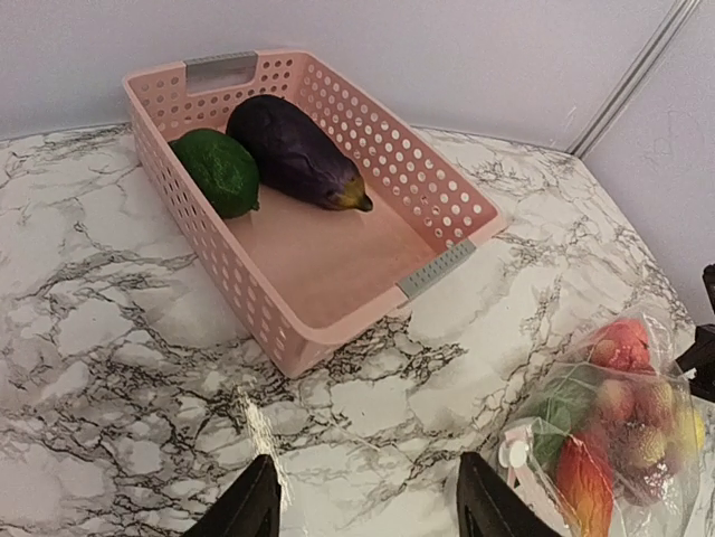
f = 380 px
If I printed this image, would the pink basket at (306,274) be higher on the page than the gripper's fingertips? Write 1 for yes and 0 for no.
1.
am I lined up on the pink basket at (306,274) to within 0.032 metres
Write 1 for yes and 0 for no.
0
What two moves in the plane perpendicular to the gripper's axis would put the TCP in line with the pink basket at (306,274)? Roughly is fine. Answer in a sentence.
The sideways and vertical offset from the gripper's axis to the pink basket at (306,274) is 0.05 metres left and 0.04 metres down.
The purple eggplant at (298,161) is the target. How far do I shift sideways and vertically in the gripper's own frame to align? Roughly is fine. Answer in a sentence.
The gripper should go 0.06 metres left and 0.05 metres up.
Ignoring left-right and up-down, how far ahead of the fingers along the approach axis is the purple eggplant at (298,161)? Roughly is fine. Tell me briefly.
Roughly 0.25 metres ahead of the tips.
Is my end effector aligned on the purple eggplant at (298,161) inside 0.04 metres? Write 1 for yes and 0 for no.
0
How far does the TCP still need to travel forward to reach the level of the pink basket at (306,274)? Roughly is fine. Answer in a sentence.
I'd say 0.21 metres.
